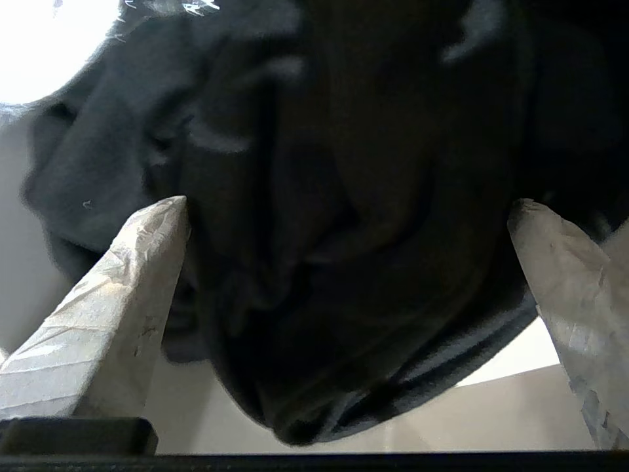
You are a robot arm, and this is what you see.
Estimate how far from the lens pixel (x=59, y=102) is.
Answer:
129 millimetres.
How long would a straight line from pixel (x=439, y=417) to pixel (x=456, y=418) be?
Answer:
14 millimetres.
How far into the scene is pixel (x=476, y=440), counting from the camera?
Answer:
302 millimetres.
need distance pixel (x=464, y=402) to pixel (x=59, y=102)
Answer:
326 millimetres.
